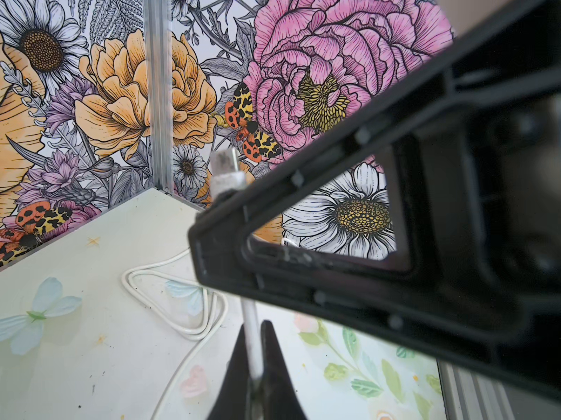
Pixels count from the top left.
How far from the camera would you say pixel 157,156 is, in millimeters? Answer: 605
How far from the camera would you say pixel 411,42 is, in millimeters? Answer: 351
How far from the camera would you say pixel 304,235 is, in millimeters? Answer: 584
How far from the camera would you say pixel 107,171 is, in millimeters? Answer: 495
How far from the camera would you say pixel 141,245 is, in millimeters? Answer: 461
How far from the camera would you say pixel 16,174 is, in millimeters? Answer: 341
